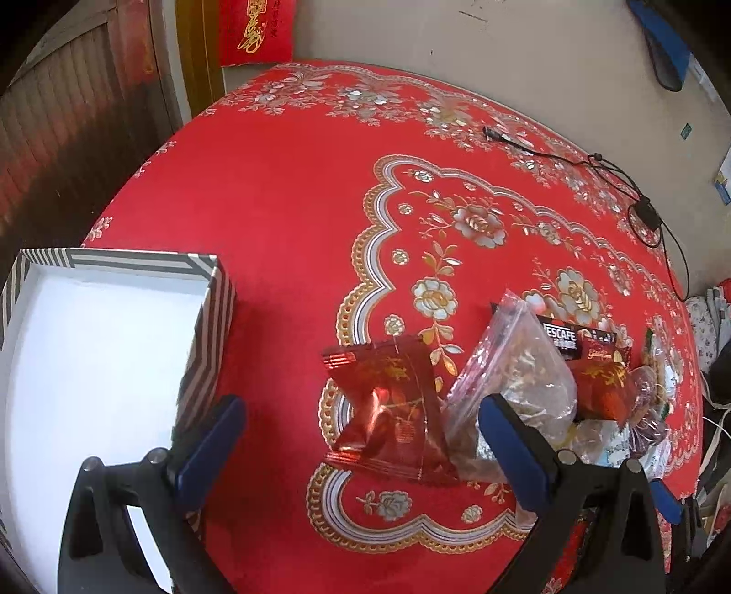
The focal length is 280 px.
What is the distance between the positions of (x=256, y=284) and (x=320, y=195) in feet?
0.26

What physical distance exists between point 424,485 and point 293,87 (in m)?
0.42

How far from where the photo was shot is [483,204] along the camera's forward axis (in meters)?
0.20

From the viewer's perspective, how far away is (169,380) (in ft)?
0.37

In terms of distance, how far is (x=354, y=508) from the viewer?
107 millimetres

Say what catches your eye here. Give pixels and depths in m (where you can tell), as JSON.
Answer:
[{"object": "empty striped box", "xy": [92, 347]}, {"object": "red tablecloth", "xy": [283, 219], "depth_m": 0.166}, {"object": "red foil snack packet", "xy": [388, 411], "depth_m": 0.091}]

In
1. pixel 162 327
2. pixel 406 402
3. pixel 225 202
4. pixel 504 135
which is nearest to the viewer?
pixel 406 402

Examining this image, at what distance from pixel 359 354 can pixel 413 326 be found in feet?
0.15

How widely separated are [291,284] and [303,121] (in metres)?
0.19

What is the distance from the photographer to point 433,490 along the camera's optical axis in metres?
0.11

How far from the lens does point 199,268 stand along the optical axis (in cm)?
11.4

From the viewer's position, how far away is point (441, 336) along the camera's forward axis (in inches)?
5.81

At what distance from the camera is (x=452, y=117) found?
275 mm

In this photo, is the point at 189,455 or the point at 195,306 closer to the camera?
the point at 189,455

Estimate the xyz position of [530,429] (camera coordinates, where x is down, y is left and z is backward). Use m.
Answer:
(0.039, -0.058, -0.077)

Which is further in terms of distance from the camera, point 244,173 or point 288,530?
point 244,173

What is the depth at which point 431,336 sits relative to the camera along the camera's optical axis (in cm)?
14.7

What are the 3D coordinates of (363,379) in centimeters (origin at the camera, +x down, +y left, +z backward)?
(2.4, -0.1, -10.3)
